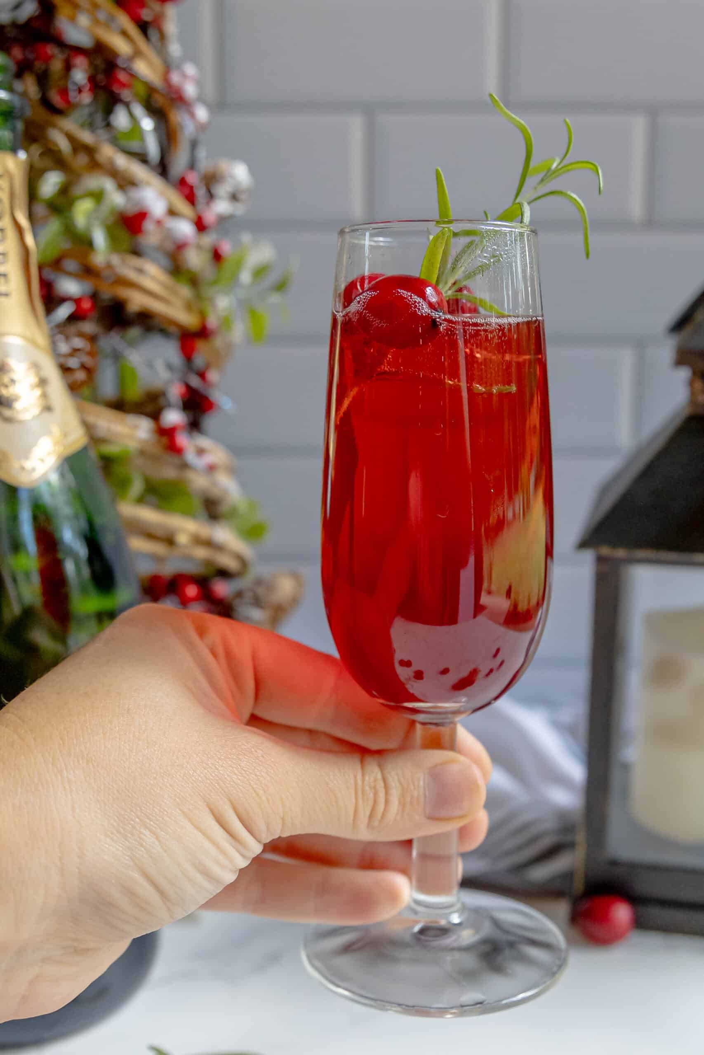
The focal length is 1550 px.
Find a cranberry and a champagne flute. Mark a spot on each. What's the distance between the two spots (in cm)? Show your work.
Cranberry: pixel (399, 311), depth ~ 33.8 cm
Champagne flute: pixel (437, 569), depth ~ 34.7 cm
Offset in the image plane ~ 5.7 cm
Depth offset = 34.7 - 33.8 = 0.9 cm
Distance = sqrt(offset in the image plane**2 + depth offset**2) = sqrt(5.7**2 + 0.9**2) = 5.8 cm
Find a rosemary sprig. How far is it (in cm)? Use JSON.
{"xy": [511, 213], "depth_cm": 35.3}
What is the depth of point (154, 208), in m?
0.499
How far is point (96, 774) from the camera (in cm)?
32.8
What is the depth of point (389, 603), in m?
0.351
